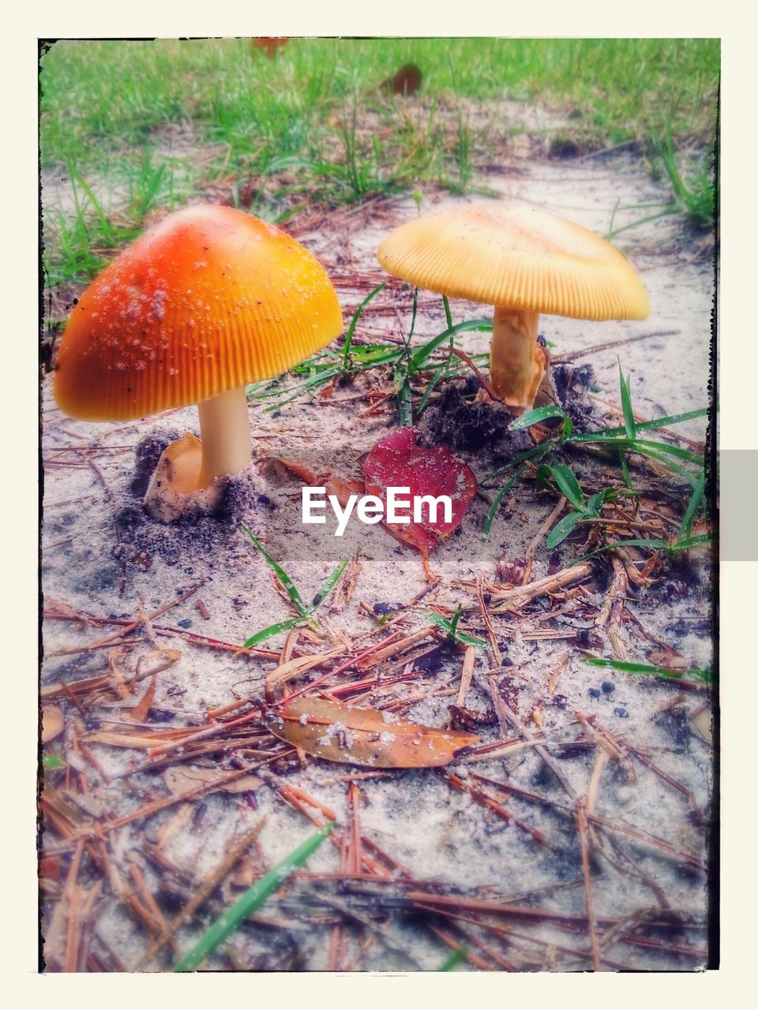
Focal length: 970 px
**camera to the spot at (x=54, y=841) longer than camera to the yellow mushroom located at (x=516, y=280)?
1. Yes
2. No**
2.

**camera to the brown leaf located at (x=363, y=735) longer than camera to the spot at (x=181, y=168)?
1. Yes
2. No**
2.

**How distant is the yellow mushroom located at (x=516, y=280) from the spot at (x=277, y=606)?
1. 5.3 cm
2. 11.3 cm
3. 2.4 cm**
2.

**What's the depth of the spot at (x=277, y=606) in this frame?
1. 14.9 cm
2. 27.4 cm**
2.

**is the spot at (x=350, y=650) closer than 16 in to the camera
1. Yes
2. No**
1.

